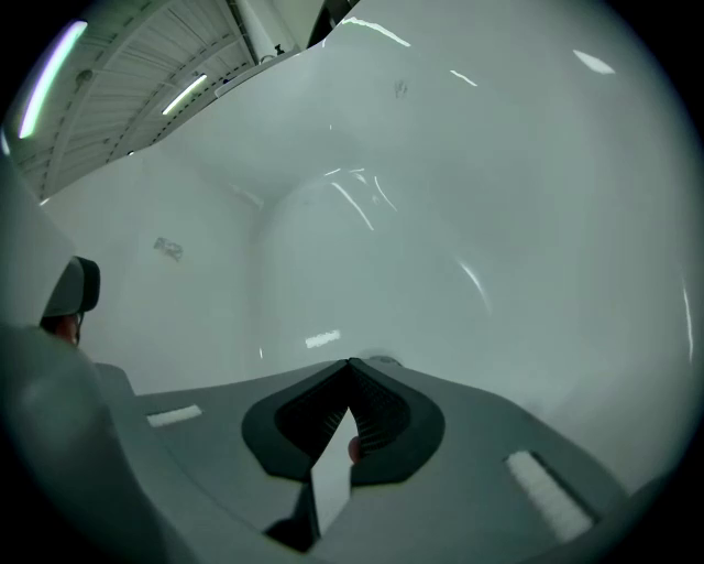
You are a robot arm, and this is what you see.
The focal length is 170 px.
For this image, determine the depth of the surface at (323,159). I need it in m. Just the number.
0.593
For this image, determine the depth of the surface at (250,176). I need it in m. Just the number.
0.565
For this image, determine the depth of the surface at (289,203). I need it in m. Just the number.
0.593
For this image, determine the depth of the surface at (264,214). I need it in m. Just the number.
0.586
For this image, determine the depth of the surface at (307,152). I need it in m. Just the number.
0.596
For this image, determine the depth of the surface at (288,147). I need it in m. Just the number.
0.583
